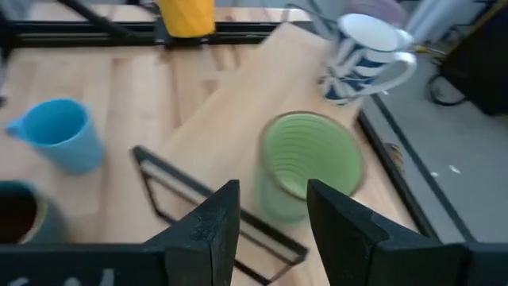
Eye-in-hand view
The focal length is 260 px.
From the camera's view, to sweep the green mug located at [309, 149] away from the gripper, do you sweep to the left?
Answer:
No
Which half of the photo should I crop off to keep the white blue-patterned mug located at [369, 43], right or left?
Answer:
Left
